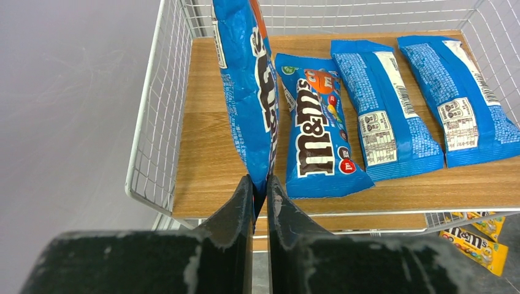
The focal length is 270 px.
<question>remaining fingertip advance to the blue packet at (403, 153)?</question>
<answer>4.8 cm</answer>
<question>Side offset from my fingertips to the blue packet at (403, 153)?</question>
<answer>11.3 cm to the right</answer>
